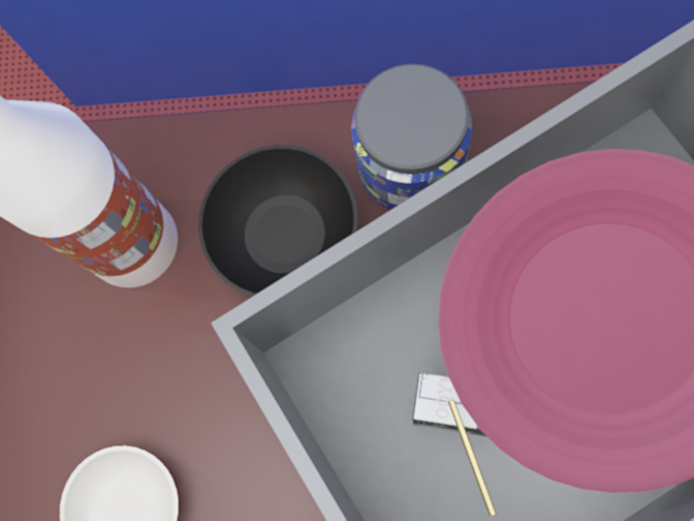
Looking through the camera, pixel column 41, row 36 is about 1.196 metres away.
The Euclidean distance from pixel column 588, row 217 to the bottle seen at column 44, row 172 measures 0.328 metres.
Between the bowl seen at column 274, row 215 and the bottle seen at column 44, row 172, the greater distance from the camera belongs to the bowl.
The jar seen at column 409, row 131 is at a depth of 0.576 metres.
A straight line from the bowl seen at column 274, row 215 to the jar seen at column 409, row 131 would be 0.149 metres long.
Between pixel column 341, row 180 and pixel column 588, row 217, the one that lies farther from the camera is pixel column 341, row 180.
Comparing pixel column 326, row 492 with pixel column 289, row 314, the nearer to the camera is pixel column 326, row 492.
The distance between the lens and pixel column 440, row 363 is 0.634 metres.
